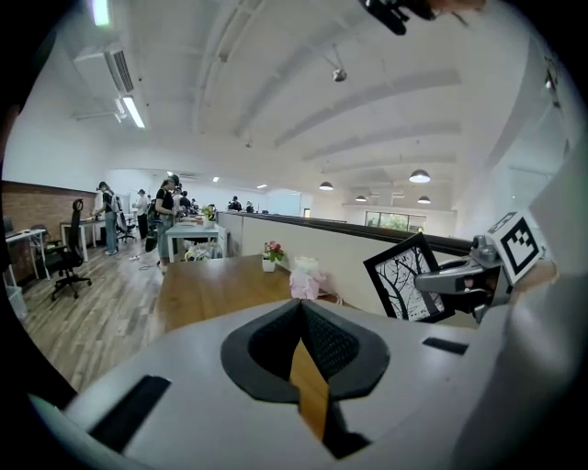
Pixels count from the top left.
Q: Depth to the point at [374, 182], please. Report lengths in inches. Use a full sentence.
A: From the viewpoint of this photo, the point at [374, 182] is 205.8 in away.
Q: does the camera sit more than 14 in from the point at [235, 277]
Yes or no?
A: yes
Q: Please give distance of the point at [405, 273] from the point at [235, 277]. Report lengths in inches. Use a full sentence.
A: The segment joining the point at [405, 273] and the point at [235, 277] has a length of 24.9 in.
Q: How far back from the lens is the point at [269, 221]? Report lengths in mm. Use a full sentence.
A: In this image, the depth of the point at [269, 221] is roughly 913 mm.
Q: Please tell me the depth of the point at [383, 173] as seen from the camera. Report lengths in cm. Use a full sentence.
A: The point at [383, 173] lies at roughly 445.1 cm from the camera.
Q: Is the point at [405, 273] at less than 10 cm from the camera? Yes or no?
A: no
